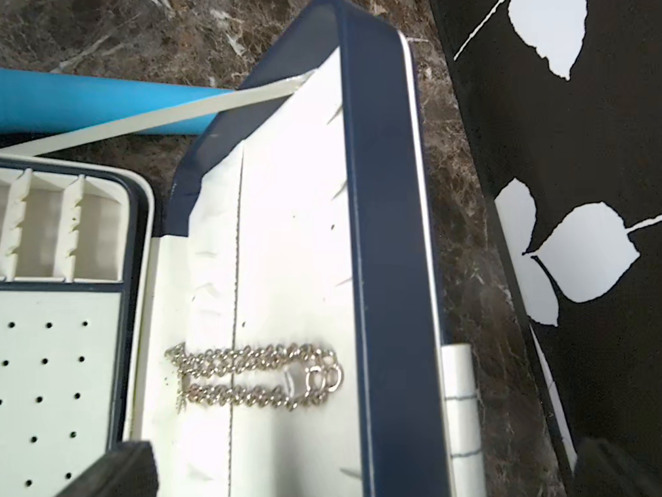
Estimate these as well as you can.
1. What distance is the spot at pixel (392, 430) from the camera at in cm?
10.5
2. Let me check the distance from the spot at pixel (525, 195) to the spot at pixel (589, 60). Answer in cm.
12.0
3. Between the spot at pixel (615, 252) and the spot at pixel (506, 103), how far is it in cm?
16.7
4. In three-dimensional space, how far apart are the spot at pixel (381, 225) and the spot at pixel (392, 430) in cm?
4.6
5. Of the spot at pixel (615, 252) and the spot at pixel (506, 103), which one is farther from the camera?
spot at pixel (506, 103)
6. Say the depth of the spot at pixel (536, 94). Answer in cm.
38.2
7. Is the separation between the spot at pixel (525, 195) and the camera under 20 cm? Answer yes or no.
no
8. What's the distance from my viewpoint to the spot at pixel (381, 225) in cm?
11.6
